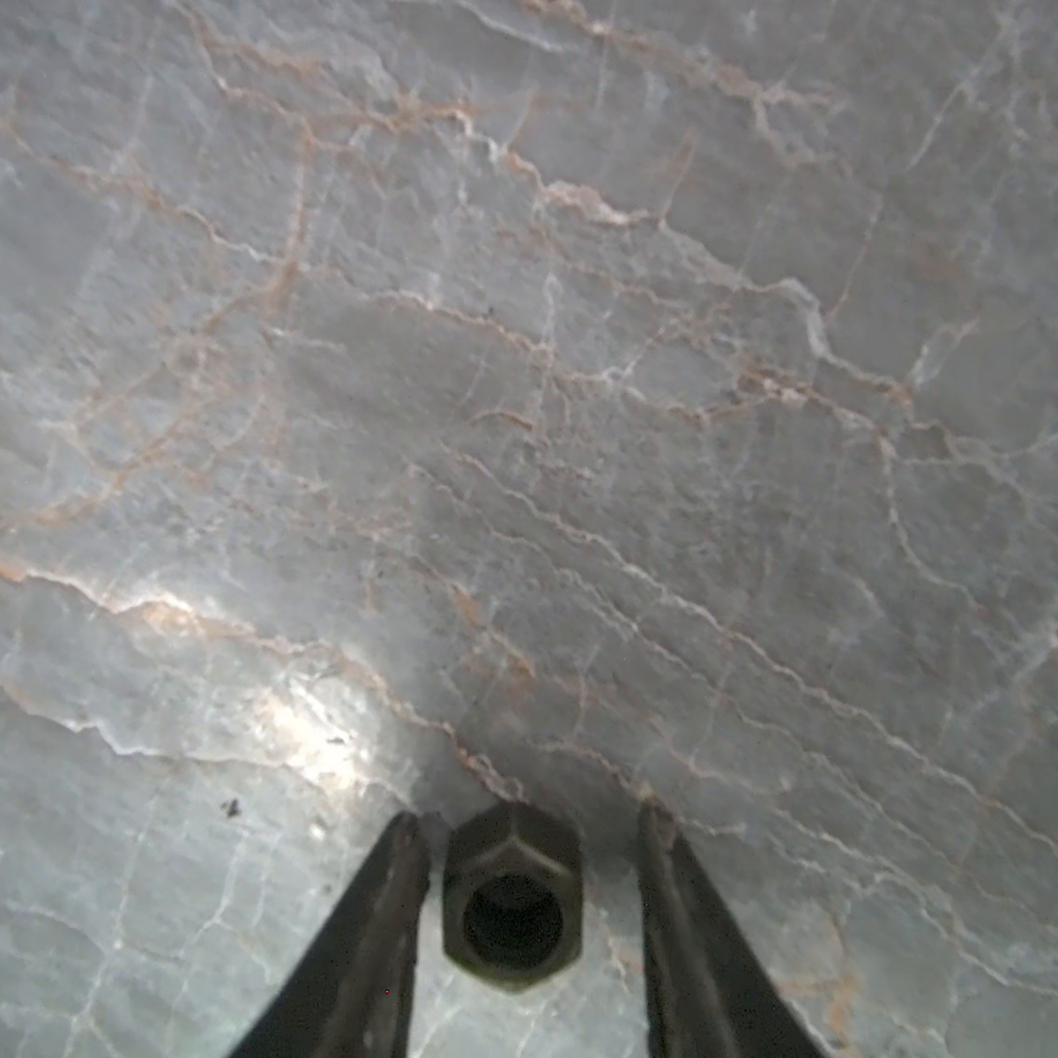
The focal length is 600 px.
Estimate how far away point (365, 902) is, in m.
0.074
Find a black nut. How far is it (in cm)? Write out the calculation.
Pixel: (512, 865)
Edge pixels: (443, 895), (582, 895)
Span in the image = 582 - 443 = 139 px
Actual span ~ 2.0 cm
Distance = focal length * actual span / span in the image = 600 * 2.0 / 139 = 8.6 cm
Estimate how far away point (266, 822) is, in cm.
9.7
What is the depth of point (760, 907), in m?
0.098
